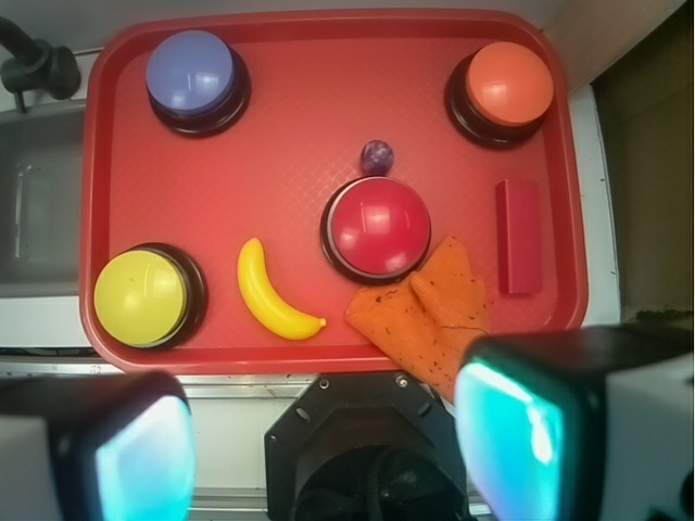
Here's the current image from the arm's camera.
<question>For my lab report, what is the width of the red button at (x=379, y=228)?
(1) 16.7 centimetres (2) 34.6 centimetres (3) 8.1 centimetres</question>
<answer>3</answer>
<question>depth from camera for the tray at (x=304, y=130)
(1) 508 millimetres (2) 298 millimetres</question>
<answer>2</answer>
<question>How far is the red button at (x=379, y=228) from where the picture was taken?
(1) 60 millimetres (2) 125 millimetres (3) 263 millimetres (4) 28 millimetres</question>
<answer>3</answer>
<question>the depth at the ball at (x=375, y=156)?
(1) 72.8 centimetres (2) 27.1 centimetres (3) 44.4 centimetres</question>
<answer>2</answer>
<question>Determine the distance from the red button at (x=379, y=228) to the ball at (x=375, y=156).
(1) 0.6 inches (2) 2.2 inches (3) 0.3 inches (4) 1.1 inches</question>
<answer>2</answer>
